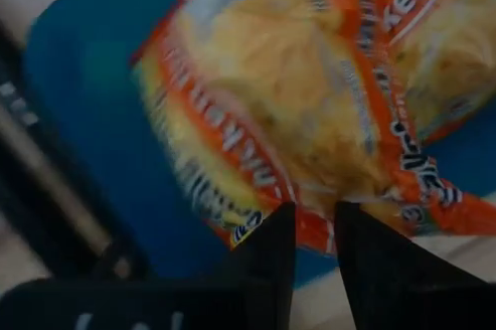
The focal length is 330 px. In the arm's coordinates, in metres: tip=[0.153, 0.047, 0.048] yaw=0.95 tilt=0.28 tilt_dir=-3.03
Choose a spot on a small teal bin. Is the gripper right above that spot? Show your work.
Small teal bin: at (85, 108)
Going straight down, the gripper lands at: (320, 215)
Gap right in the picture ≈ -0.149 m
Gap up in the picture ≈ 0.040 m
Picture right, in the arm's axes = (cos(yaw), sin(yaw)) = (cos(0.95), sin(0.95)) = (0.582, 0.813)
Picture up, in the arm's axes = (-sin(yaw), cos(yaw)) = (-0.813, 0.582)
Move = gap right × picture right + gap up × picture up = -0.149 × (0.582, 0.813) + 0.040 × (-0.813, 0.582) = (-0.119, -0.098) m
New position = tip + move = (0.153, 0.047) + (-0.119, -0.098) = (0.034, -0.051) m
Length of the move = √((-0.119)² + (-0.098)²) = 0.154 m
Lined up (within 0.02 m)? 0.154 ≥ 0.02, so no
